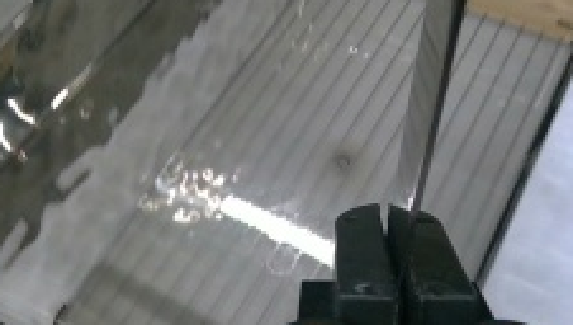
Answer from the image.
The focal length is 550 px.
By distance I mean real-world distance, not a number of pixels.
How far is the spot at pixel 153,161 from the spot at pixel 168,293? A rough figure will do.

I'd say 6 cm.

If I'm looking through this camera, how far away is the spot at pixel 267,123? A rough figure will do.

Close to 27 cm.

The spot at pixel 323,6 — depth? A rough figure will do.

Roughly 31 cm.

Tell me the distance from the camera to the spot at pixel 282,237. A rough figure will do.

Roughly 24 cm from the viewpoint.

